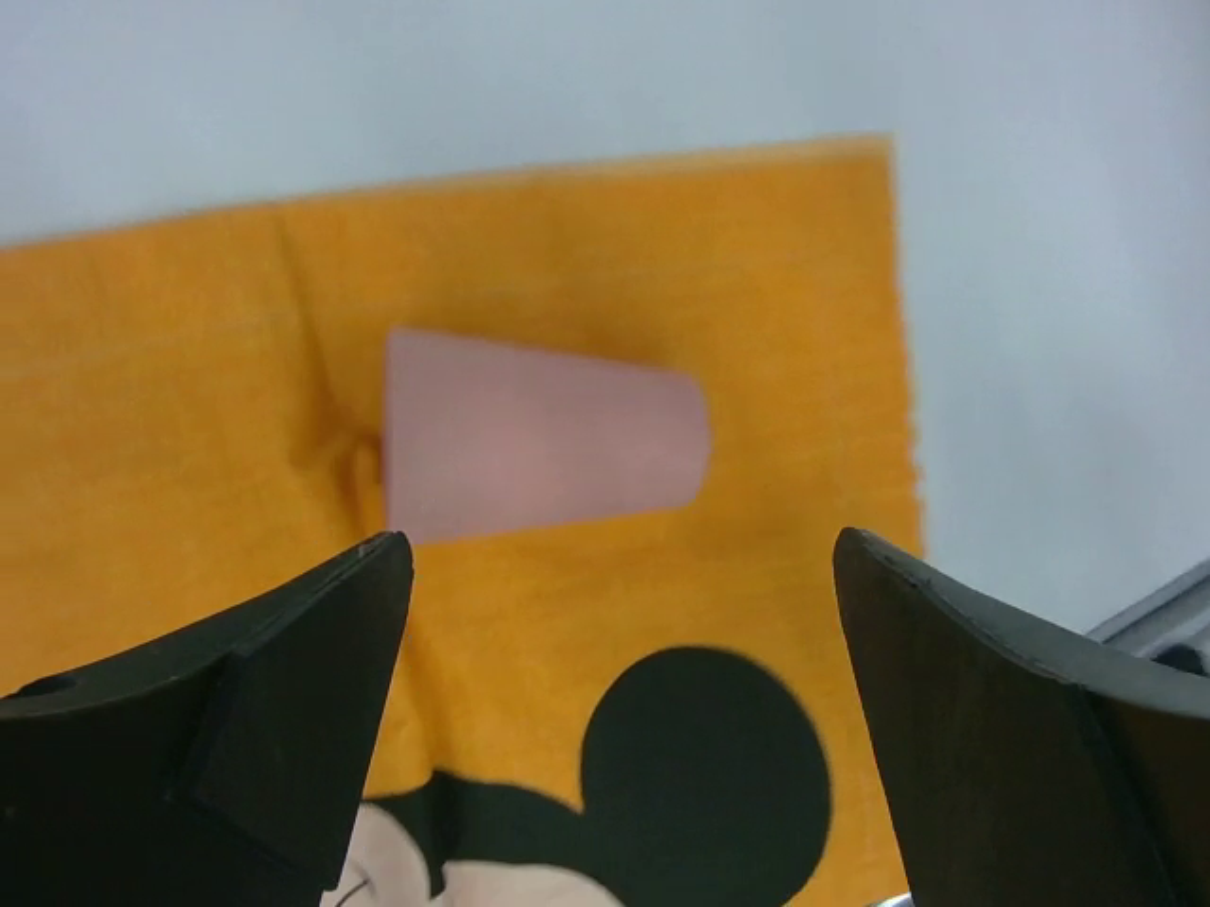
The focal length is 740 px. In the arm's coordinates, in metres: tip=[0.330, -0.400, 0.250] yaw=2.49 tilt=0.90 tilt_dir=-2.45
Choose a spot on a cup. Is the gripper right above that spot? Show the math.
Cup: pixel (539, 458)
Spot straight below the gripper: (507, 494)
Error right in the picture ≈ 0.016 m
Error up in the picture ≈ 0.017 m
Picture right, in the arm's axes = (cos(yaw), sin(yaw)) = (cos(2.49), sin(2.49)) = (-0.795, 0.606)
Picture up, in the arm's axes = (-sin(yaw), cos(yaw)) = (-0.606, -0.795)
Move = error right · picture right + error up · picture up = 0.016 · (-0.795, 0.606) + 0.017 · (-0.606, -0.795) = (-0.023, -0.004) m
Target = tip + move = (0.330, -0.400) + (-0.023, -0.004) = (0.307, -0.404) m
Distance to move = √((-0.023)² + (-0.004)²) = 0.023 m
Lined up (within 0.02 m)? 0.023 ≥ 0.02, so no
